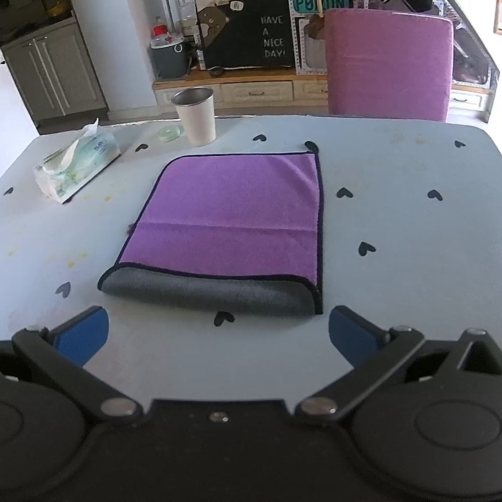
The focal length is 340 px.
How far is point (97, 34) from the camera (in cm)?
203.6
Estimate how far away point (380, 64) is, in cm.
158.3
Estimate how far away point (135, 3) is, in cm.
192.6
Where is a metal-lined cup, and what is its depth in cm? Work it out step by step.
Location: (195, 103)
Endpoints: (182, 122), (214, 108)
Span in pixels = √((214 - 182)² + (122 - 108)²) = 35 px
True span ≈ 6.8 cm
Distance from the camera = focal length · true span / span in pixels = 340 · 6.8 / 35 = 66.1 cm
